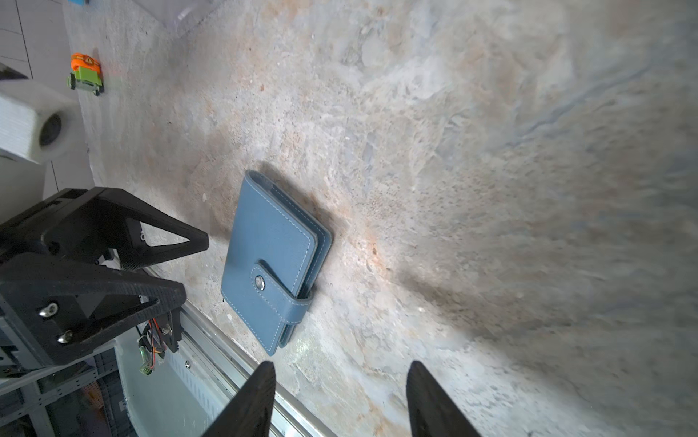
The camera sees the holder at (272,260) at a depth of 6.2 inches.
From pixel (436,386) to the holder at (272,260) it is 4.4 inches.
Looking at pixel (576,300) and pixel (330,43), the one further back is pixel (330,43).
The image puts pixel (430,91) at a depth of 4.0 inches.
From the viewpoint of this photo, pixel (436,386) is 3.0 inches away.
